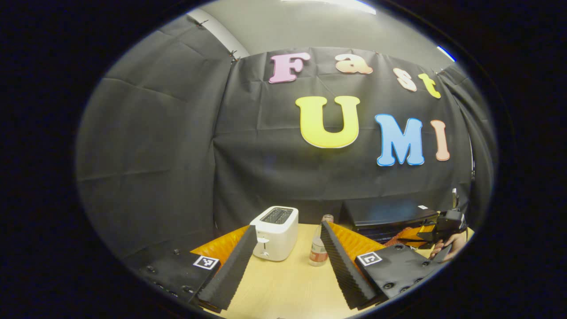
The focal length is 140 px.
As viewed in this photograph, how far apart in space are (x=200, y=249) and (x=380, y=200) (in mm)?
658

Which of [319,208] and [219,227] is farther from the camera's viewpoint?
[219,227]

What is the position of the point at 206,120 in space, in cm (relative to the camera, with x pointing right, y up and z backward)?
(-45.3, 28.1, -70.7)

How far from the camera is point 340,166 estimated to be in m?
0.694

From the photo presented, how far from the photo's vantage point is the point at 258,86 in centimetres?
80.6

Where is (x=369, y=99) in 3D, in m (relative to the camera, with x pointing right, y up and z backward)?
(0.513, 0.429, -0.653)

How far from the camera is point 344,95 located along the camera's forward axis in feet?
2.260

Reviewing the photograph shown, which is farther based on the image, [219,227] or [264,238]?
[219,227]

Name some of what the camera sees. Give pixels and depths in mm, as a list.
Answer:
- white toaster (275, 226): 404 mm
- small bottle (318, 247): 356 mm
- oven (385, 215): 354 mm

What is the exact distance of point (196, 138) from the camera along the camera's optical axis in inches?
25.55

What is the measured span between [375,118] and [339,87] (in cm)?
29.9

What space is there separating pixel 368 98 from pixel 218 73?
104.3cm

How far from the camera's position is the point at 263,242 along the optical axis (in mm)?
378

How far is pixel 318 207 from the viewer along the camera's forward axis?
72.0cm

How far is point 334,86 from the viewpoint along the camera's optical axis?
69.9 centimetres

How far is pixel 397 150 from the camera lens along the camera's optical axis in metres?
0.607

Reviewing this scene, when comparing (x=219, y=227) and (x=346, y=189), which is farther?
(x=219, y=227)

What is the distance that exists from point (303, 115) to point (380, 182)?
0.598 metres
